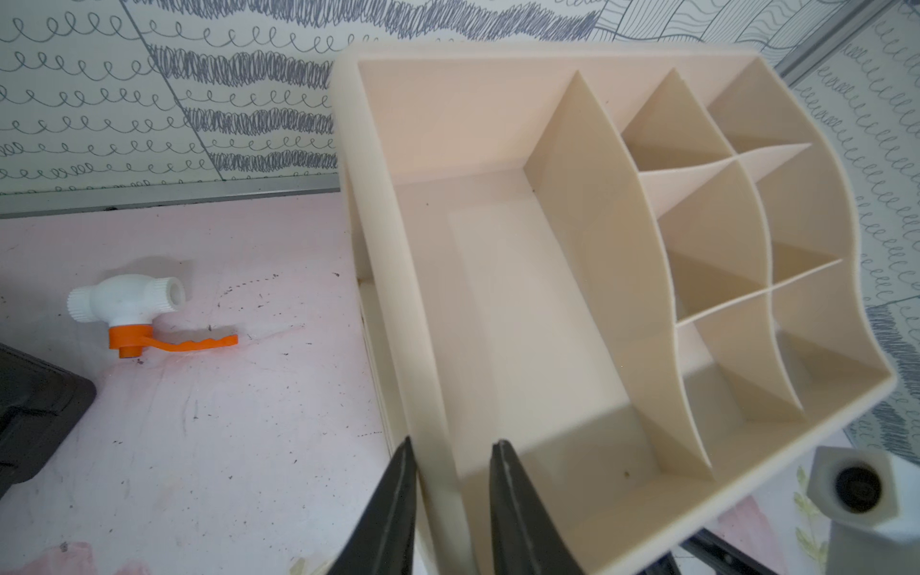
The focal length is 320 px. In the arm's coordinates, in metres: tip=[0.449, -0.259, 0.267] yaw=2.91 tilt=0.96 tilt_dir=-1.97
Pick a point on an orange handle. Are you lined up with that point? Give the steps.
Orange handle: at (129, 338)
Going straight down, the gripper lands at: (454, 462)
Offset right in the picture ≈ -0.232 m
Offset up in the picture ≈ 0.085 m
Picture right, in the arm's axes = (cos(yaw), sin(yaw)) = (cos(2.91), sin(2.91)) = (-0.973, 0.230)
Picture up, in the arm's axes = (-sin(yaw), cos(yaw)) = (-0.230, -0.973)
Move = offset right × picture right + offset up × picture up = -0.232 × (-0.973, 0.230) + 0.085 × (-0.230, -0.973) = (0.206, -0.136) m
Goal = tip + move = (0.449, -0.259) + (0.206, -0.136) = (0.655, -0.395) m
Length of the move = √(0.206² + (-0.136)²) = 0.247 m
Lined up (within 0.02 m)? 0.247 ≥ 0.02, so no
